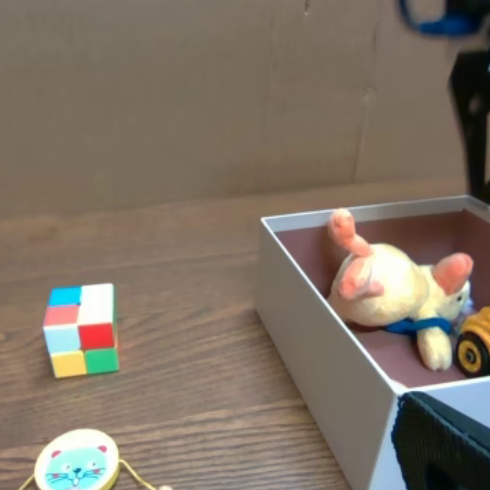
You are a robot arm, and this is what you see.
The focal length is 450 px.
Which way sideways should the cube at (78, 315) move so that it sits halfway across the photo horizontally? Right
Can you confirm whether the cube at (78, 315) is narrower than 5 in? Return a boolean. True
